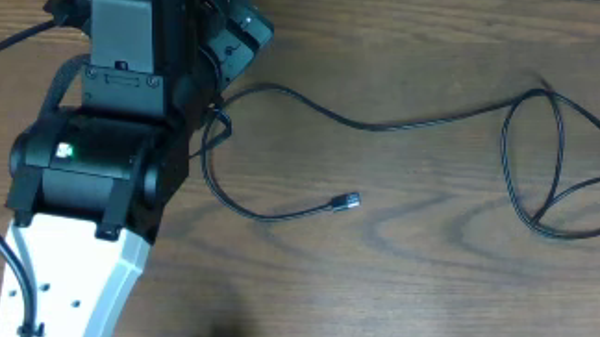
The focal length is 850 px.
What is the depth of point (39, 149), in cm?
46.3
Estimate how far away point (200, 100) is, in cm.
57.3
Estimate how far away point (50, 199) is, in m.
0.453
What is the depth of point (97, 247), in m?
0.443
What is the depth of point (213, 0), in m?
0.636
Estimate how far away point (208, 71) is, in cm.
60.3
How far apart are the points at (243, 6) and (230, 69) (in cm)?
4.8
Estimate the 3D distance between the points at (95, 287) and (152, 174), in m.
0.066
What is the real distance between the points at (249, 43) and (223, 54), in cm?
2.1
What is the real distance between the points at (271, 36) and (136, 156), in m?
0.202
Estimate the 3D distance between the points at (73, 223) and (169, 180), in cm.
6.1
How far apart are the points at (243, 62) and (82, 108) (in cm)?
14.3
